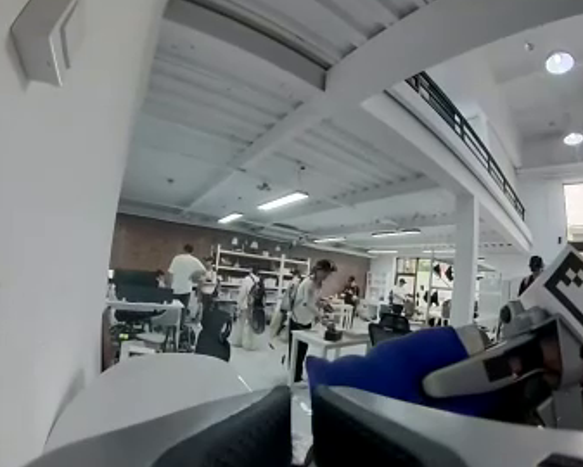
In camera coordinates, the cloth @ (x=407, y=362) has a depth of 188 millimeters.
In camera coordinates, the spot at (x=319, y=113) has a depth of 1976 millimeters.
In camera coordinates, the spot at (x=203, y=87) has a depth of 2043 millimeters.
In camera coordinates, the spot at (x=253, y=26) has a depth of 1421 millimeters.
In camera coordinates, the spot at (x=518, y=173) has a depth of 5167 millimeters.
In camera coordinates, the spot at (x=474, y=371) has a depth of 165 millimeters.
